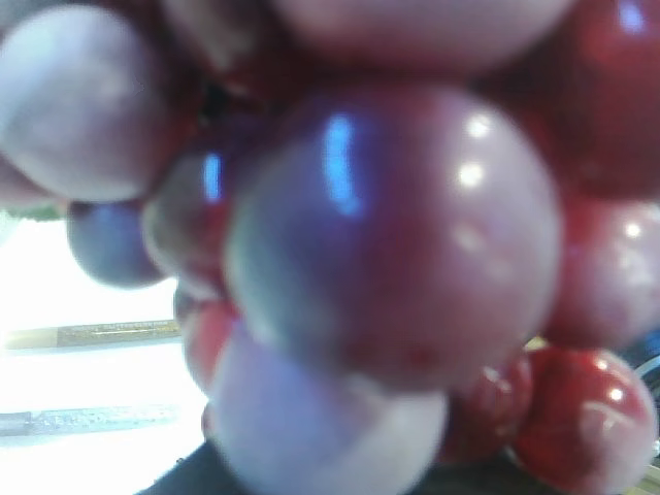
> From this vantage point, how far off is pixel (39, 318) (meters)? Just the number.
0.377
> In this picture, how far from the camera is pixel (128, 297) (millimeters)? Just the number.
418
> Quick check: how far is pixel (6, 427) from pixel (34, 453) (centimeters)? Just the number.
2.2
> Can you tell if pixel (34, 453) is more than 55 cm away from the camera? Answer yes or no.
no
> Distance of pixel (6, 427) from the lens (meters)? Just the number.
0.303
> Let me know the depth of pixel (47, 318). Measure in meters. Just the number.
0.379
